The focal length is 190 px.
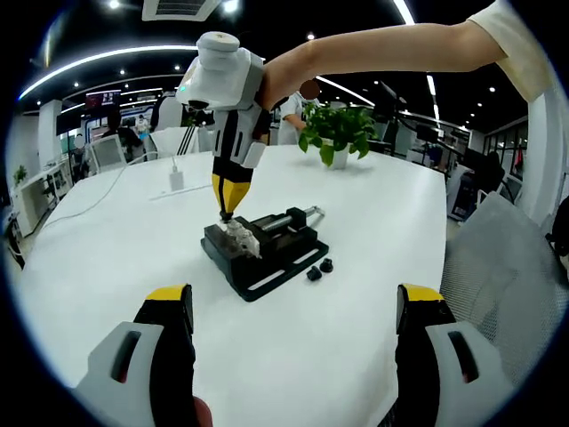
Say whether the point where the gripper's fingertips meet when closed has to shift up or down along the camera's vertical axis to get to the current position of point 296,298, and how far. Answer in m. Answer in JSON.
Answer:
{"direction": "down", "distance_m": 0.045}

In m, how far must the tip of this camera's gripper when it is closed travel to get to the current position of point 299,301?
0.090

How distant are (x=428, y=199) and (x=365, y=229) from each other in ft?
1.418

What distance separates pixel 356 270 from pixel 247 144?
0.212m

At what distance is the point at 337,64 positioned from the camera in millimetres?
153

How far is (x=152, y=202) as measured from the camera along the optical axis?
375 mm

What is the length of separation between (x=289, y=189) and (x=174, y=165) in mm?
322

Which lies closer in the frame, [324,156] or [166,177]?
[166,177]

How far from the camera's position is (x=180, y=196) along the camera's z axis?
42.1 cm

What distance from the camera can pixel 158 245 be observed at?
0.243m

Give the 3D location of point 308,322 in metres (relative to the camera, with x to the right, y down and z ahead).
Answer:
(0.017, 0.118, 0.166)

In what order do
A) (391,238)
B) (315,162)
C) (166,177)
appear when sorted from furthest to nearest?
(315,162), (166,177), (391,238)

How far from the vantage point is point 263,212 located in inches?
15.01

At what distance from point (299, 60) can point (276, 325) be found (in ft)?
0.887

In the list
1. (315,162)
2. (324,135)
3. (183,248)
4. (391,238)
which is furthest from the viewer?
(315,162)

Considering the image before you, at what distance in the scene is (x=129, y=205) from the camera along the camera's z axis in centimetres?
34.7

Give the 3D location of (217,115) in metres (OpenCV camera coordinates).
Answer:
(-0.092, -0.114, 0.201)

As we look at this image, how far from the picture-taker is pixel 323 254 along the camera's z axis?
0.871 ft

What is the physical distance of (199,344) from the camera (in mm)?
125

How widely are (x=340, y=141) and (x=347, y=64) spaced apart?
591mm

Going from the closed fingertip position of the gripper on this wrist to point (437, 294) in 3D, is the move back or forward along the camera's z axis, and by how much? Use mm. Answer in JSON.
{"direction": "back", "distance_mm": 40}

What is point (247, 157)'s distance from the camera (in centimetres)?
18.2

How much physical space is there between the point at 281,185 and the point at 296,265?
332 mm

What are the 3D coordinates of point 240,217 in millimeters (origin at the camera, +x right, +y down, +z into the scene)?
(-73, 15, 263)

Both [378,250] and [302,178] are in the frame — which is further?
[302,178]

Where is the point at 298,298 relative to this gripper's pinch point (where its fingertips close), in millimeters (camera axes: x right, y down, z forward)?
(4, 45, 80)
